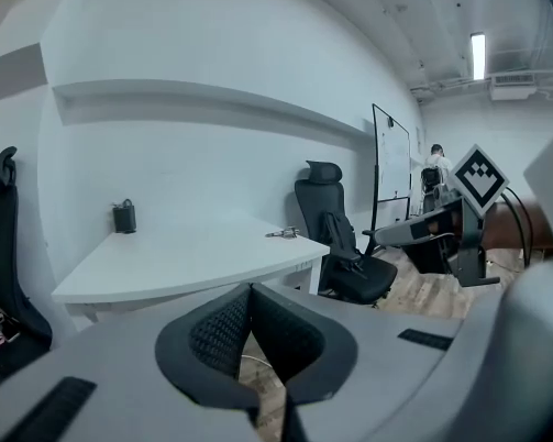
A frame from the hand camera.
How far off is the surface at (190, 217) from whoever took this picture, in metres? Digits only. 0.88
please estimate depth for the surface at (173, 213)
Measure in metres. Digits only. 0.82
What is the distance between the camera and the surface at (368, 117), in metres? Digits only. 1.53
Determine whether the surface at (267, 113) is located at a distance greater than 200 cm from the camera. no
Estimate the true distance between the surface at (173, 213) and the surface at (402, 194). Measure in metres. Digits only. 2.55
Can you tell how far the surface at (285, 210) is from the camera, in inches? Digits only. 51
